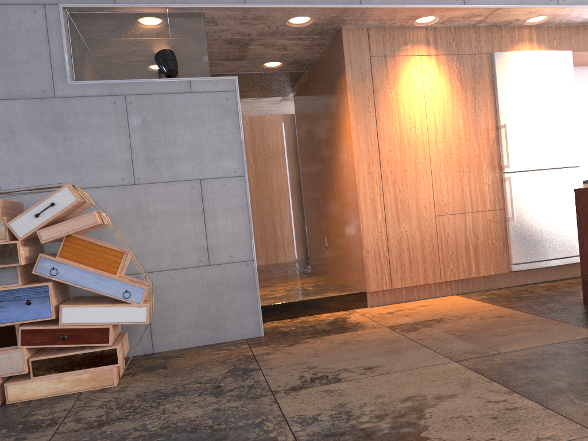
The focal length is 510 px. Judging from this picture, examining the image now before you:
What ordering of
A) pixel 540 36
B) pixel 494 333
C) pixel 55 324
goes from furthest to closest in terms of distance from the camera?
pixel 540 36 > pixel 494 333 > pixel 55 324

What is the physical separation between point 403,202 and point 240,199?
1.72 meters

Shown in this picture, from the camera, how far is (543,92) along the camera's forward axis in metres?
5.33

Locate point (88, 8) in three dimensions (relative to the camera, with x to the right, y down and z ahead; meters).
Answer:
(-1.76, -1.72, 3.93)

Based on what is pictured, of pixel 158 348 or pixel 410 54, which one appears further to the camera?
pixel 410 54

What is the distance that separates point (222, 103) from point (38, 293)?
198cm

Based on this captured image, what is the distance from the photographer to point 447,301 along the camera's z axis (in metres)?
4.90

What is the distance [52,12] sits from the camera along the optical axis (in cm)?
382

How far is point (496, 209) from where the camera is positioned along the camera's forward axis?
528 centimetres

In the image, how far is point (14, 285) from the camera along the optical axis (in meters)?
3.14

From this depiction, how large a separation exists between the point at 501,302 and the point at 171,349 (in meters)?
2.90

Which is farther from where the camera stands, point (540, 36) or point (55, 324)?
point (540, 36)

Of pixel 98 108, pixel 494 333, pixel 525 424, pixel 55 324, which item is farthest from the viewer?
pixel 98 108

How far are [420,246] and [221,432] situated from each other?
3206mm

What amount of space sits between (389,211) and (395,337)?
1.60 metres

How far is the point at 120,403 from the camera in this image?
9.43 feet

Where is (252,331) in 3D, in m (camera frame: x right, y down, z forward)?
(-0.52, 0.82, 4.19)

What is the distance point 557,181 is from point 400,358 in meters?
3.24

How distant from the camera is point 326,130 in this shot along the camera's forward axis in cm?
573

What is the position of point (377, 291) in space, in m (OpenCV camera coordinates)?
(0.61, 0.60, 5.03)

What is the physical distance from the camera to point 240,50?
205 inches

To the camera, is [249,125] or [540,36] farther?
[249,125]

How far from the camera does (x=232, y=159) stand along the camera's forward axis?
4143 millimetres
